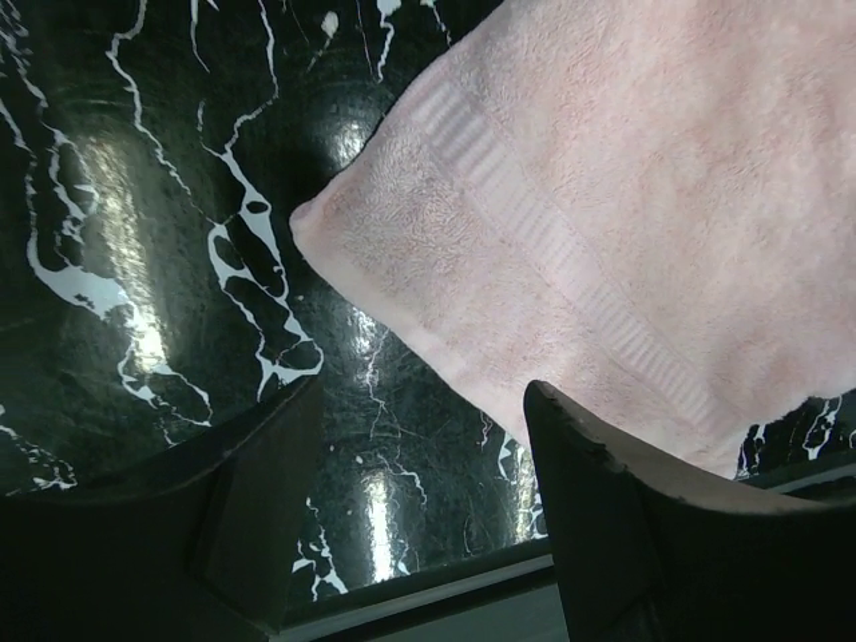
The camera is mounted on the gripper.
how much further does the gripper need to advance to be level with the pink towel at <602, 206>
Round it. About 0.10 metres
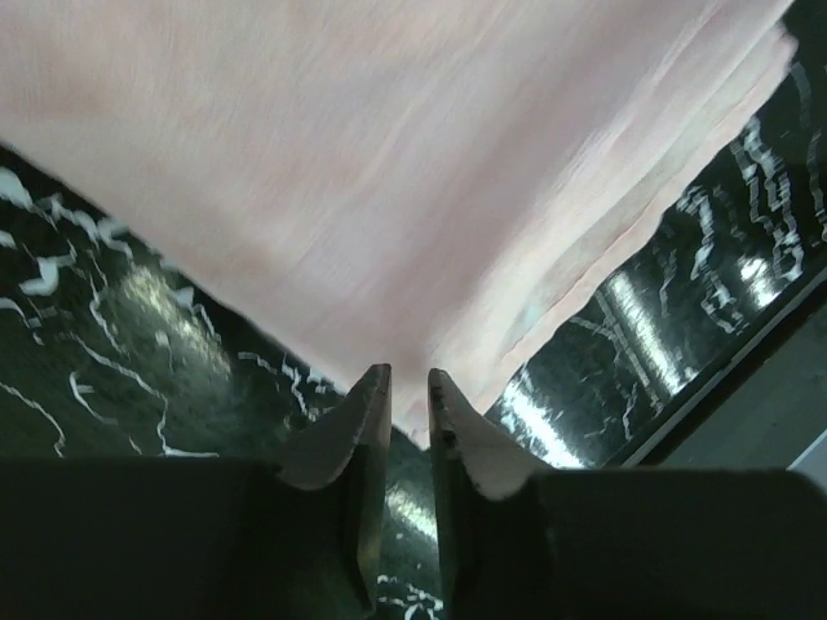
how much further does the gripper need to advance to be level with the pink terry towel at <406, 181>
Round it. About 0.11 metres
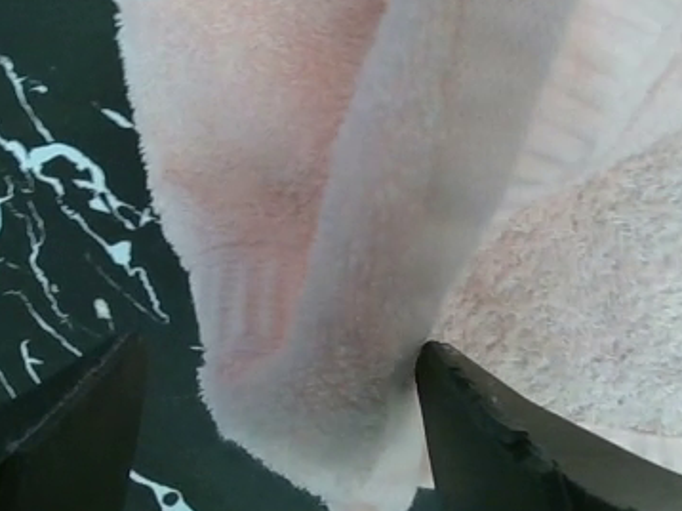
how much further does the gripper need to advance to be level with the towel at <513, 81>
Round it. About 0.04 metres
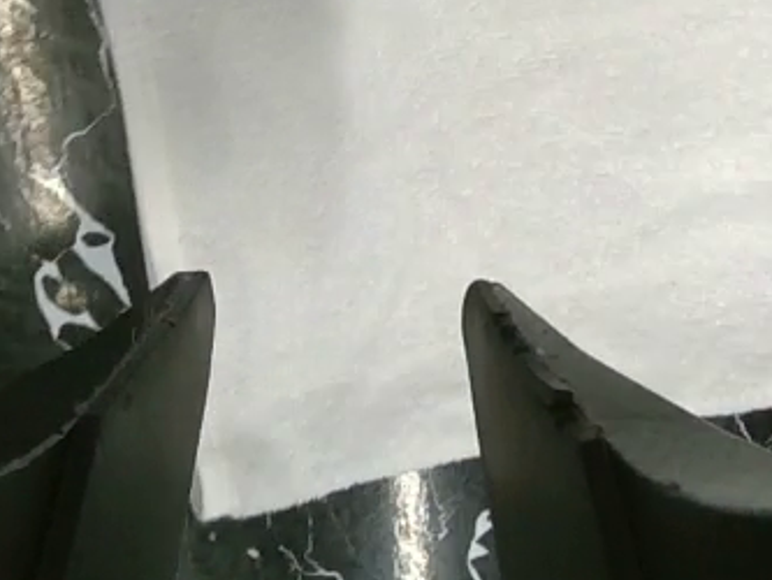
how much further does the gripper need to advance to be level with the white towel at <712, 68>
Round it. About 0.10 metres
